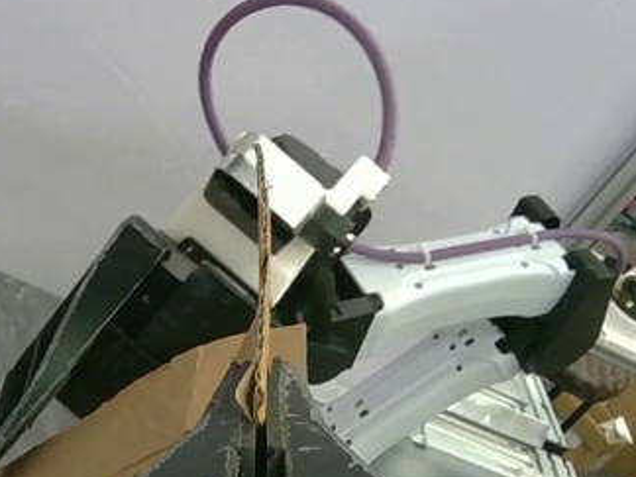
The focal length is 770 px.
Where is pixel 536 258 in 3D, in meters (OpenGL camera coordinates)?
(0.155, -0.014, -0.559)

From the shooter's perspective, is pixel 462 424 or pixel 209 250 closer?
pixel 209 250

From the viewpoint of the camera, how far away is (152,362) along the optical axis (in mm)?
333

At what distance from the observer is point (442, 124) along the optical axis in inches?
33.26

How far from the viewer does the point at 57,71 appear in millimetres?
783

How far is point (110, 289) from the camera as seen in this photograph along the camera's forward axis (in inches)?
12.29

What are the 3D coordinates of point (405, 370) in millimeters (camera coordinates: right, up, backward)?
(74, -113, -660)

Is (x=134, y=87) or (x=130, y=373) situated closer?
(x=130, y=373)

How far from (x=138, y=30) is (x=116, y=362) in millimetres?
514

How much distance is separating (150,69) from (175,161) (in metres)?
0.106

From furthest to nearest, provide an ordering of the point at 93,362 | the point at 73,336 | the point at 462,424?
the point at 462,424
the point at 93,362
the point at 73,336

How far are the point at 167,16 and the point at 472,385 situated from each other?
0.456m

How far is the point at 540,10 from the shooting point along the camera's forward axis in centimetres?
78.9

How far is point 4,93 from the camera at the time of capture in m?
0.790

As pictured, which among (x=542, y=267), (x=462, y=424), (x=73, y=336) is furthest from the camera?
(x=462, y=424)

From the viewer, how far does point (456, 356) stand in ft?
2.089

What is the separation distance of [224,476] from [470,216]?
83.9 cm

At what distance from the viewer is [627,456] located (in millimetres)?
2890

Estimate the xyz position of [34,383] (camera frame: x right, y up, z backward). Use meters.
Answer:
(-0.112, -0.057, -0.295)

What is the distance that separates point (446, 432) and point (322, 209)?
81.6 centimetres

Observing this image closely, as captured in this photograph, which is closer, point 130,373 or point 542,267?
point 130,373

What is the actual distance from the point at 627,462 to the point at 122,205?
102.71 inches

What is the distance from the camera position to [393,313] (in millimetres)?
489
